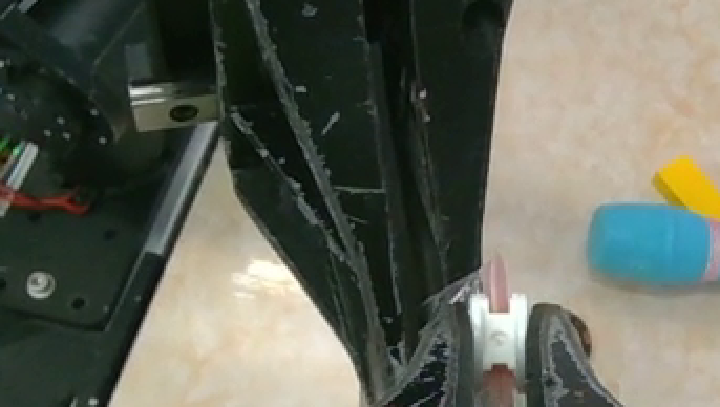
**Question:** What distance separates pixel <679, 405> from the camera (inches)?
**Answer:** Roughly 18.5 in.

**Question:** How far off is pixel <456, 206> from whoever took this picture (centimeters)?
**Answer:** Somewhere near 15.9 cm.

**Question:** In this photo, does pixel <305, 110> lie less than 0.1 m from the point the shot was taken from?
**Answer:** no

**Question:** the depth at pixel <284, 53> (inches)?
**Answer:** Roughly 5.8 in.

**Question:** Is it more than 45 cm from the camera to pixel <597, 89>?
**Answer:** yes

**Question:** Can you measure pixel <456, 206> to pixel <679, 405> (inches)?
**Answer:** Just about 14.3 in.

